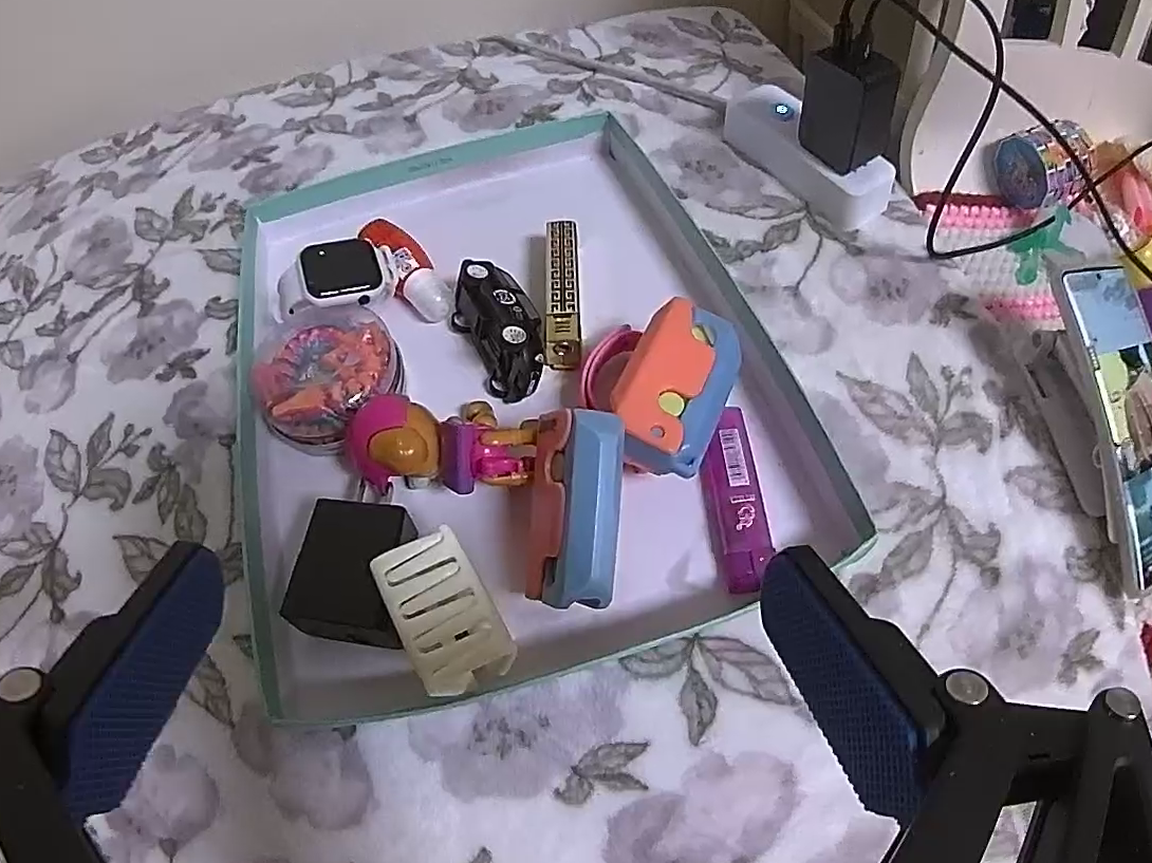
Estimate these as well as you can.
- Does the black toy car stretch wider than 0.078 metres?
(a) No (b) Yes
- a
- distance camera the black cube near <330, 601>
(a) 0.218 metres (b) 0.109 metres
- a
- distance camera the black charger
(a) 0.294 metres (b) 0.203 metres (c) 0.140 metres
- a
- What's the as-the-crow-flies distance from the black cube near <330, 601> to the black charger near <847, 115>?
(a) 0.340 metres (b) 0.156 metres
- a
